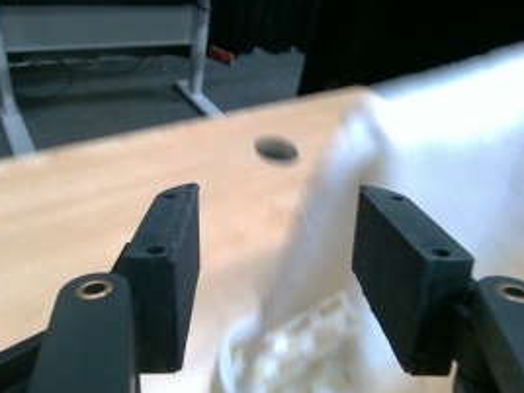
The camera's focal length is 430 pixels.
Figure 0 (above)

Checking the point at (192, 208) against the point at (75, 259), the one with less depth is the point at (192, 208).
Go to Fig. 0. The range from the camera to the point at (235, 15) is 219.6 cm.
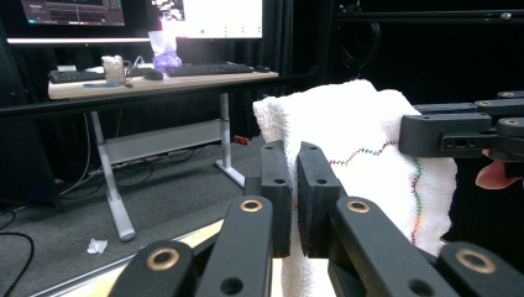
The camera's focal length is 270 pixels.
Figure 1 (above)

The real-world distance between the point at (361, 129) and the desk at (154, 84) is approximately 110.9 cm.
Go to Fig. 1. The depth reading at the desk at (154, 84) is 110.0 cm.
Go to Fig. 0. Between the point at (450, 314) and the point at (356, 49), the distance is 145.7 cm.
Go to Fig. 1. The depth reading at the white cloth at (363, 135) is 14.2 cm.
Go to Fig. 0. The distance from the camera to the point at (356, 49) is 141.4 cm.
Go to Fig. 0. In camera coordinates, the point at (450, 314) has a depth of 7.4 cm.
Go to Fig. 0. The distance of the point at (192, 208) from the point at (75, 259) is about 24.7 cm.
